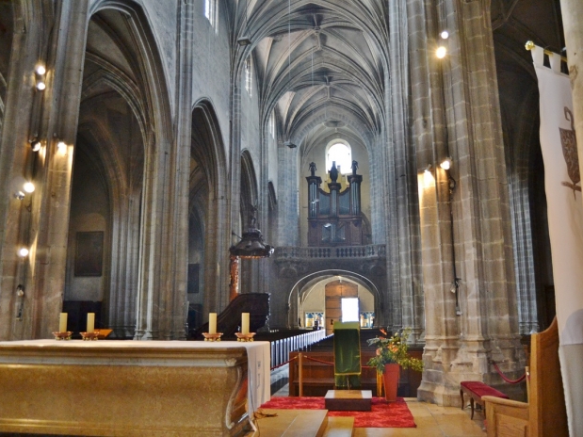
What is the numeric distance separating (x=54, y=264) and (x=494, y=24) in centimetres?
1295

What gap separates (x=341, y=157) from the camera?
3695 centimetres

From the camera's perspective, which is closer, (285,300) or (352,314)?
(285,300)

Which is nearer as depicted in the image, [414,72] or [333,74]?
[414,72]

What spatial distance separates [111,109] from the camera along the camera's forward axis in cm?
2094

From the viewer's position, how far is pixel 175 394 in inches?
174

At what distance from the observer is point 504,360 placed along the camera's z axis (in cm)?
882

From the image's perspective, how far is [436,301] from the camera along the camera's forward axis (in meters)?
9.38

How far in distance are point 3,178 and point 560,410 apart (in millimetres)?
8445

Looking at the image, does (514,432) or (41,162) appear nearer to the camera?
(514,432)

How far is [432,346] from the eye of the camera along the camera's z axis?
30.9 ft

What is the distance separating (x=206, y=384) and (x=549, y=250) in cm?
1781

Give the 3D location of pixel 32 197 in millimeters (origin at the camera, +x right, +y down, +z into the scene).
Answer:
(-4181, -342, 9185)

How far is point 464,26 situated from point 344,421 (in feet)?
23.3

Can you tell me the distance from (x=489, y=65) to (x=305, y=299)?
28203 millimetres

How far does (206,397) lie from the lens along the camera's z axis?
4.38m

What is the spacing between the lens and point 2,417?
4762 mm

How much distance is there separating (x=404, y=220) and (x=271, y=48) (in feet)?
49.5

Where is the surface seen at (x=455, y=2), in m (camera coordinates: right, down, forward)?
(2.88, -3.80, 9.88)

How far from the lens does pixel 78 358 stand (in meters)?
4.57

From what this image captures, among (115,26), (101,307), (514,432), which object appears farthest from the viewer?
(101,307)

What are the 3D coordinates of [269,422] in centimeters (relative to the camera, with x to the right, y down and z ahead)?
(-21, 202, 560)

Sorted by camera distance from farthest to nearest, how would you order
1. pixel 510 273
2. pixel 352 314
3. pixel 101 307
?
1. pixel 352 314
2. pixel 101 307
3. pixel 510 273
